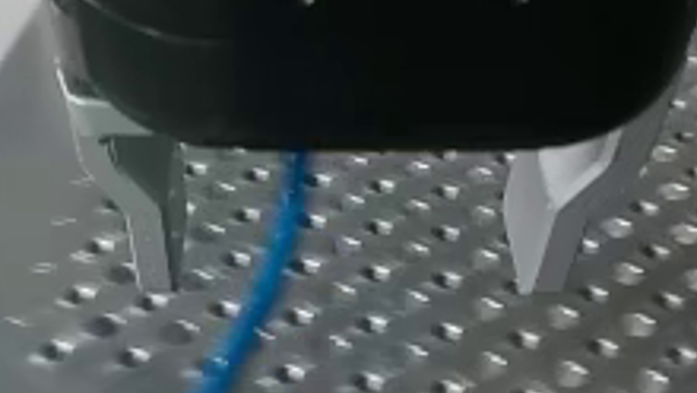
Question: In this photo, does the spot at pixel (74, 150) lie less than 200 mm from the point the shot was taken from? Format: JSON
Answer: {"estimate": false}

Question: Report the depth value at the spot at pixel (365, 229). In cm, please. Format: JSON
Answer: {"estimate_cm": 28.9}

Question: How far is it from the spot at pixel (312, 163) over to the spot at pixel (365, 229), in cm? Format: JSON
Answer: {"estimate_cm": 3.5}

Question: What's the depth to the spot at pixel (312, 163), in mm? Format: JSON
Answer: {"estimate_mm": 311}

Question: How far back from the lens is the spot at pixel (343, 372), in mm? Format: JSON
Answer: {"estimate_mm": 244}

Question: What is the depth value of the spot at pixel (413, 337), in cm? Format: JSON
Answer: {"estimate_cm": 25.6}

